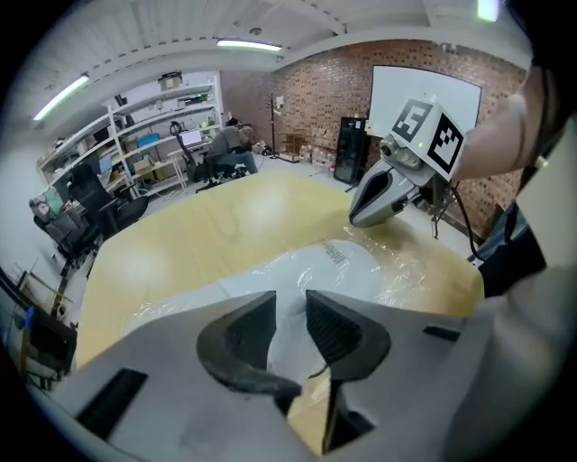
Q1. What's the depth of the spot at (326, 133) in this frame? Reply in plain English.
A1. The spot at (326, 133) lies at roughly 2.03 metres from the camera.

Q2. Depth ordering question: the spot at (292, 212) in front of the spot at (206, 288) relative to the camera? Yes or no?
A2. no

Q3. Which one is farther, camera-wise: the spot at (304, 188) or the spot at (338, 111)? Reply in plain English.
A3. Between the spot at (304, 188) and the spot at (338, 111), the object deeper in the scene is the spot at (338, 111).

